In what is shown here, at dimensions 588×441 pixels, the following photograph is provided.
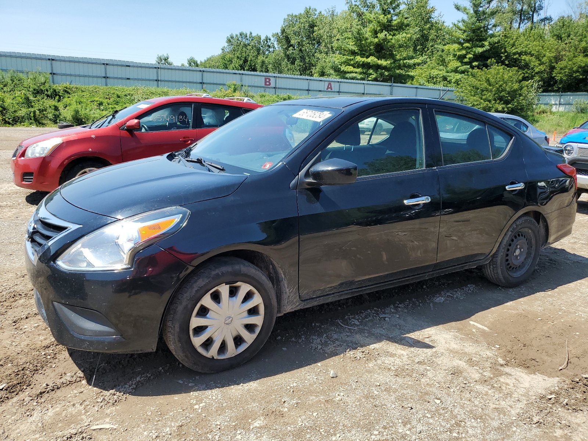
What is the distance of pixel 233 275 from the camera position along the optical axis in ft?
9.50

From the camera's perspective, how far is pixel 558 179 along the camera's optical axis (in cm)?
474

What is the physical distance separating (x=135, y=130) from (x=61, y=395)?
5.48 metres

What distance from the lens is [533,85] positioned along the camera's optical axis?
39375 mm

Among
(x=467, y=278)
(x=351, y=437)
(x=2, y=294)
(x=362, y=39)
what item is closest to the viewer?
(x=351, y=437)

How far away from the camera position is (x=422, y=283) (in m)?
4.77

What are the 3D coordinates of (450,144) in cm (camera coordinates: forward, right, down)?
(406, 132, -64)

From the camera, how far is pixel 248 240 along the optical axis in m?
2.95

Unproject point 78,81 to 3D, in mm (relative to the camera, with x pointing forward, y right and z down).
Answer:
(32625, -14604, -9441)

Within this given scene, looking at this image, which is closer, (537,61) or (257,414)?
(257,414)

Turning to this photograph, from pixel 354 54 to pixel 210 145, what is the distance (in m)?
45.8

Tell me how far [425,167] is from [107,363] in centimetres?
274

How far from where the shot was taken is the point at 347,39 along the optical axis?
1826 inches

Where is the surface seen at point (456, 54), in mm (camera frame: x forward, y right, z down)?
(43812, 14822, -15124)

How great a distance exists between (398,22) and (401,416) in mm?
46944

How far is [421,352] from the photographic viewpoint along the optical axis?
11.3ft

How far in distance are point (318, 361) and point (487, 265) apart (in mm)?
2188

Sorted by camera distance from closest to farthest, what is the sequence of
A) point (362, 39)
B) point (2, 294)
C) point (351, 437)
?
1. point (351, 437)
2. point (2, 294)
3. point (362, 39)

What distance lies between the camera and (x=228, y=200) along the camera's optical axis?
299 cm

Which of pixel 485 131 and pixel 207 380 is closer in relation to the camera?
pixel 207 380

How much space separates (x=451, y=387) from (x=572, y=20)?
6285 cm

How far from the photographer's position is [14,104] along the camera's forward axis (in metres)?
22.7
